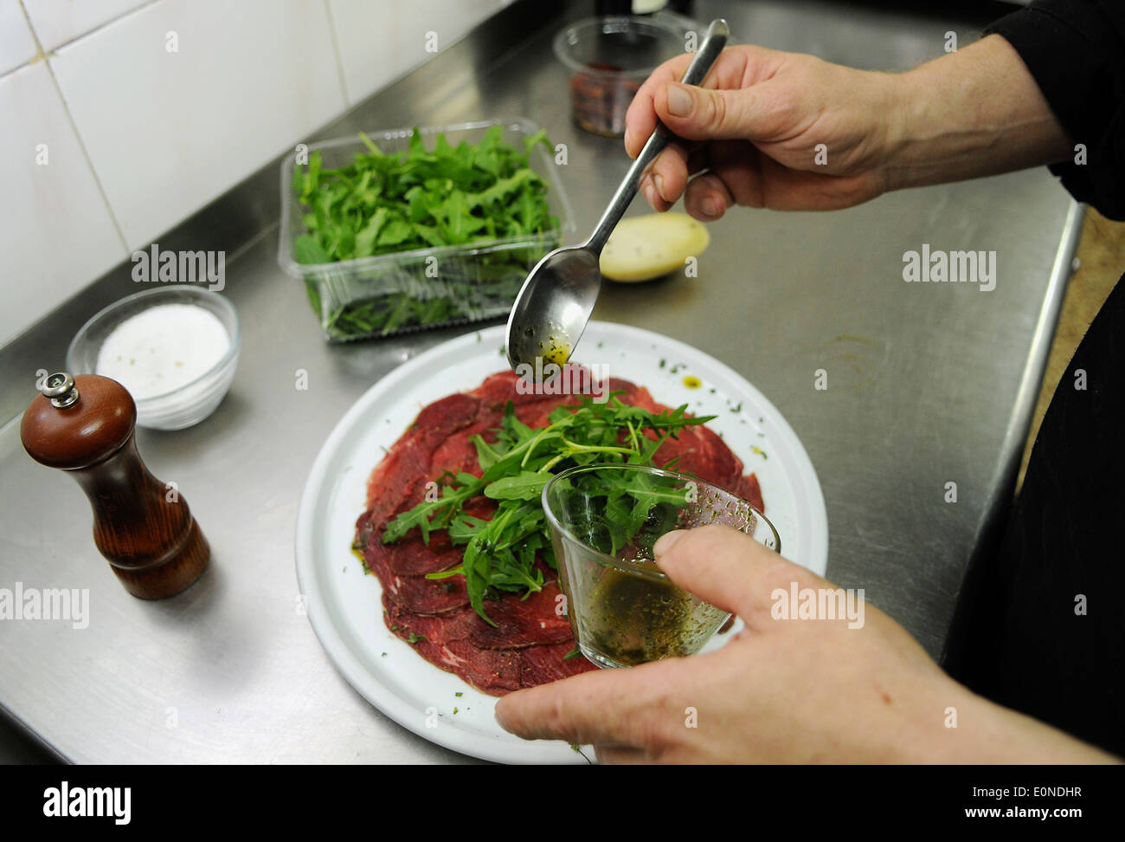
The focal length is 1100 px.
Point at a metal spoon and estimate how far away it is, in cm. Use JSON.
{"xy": [577, 265], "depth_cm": 57.2}
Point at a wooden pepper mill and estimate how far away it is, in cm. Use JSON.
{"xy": [116, 482], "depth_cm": 50.0}
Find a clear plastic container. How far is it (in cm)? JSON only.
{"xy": [420, 269], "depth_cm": 65.0}
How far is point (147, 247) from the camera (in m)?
0.670
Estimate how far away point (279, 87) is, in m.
0.738
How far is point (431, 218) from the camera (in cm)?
67.5
